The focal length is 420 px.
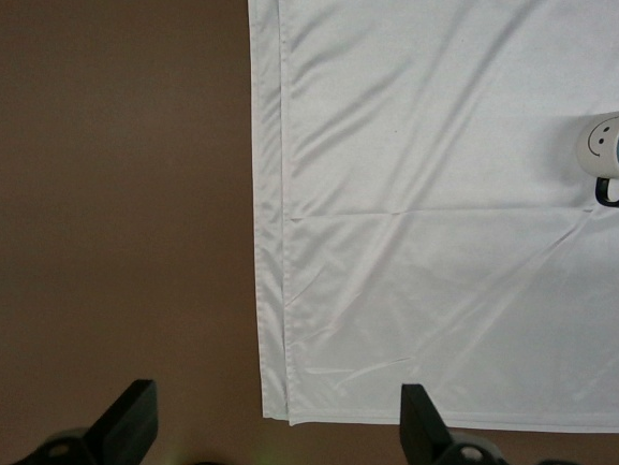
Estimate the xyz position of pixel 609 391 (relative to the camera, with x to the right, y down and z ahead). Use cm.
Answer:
(47.4, 25.1, 64.6)

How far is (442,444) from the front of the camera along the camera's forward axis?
112mm

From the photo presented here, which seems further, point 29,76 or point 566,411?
point 566,411

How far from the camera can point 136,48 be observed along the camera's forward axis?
579mm

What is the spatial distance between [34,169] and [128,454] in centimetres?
62.7

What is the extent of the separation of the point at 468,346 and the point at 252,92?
1.634ft

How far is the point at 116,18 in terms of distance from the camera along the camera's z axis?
572 mm

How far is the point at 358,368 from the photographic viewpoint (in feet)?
2.156

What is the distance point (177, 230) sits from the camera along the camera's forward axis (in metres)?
0.626

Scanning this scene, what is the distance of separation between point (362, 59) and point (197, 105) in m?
0.237

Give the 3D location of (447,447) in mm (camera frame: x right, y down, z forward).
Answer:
(38, 58, 111)

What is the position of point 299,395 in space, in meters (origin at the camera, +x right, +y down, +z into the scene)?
(-0.016, 0.266, 0.669)

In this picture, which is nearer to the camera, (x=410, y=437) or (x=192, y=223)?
(x=410, y=437)

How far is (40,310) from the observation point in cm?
66.0

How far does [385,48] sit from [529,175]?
26.8 cm

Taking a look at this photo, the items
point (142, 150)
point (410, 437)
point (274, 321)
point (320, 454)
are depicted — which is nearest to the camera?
point (410, 437)

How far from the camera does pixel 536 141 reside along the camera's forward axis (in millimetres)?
581

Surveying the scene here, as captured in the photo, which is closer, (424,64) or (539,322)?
(424,64)

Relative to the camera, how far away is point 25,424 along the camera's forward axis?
27.66 inches

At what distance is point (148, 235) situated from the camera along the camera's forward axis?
62.9 centimetres

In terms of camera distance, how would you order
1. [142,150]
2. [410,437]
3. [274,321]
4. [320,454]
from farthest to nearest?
[320,454] → [274,321] → [142,150] → [410,437]

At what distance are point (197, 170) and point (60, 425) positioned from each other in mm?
512

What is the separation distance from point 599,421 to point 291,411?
495 mm
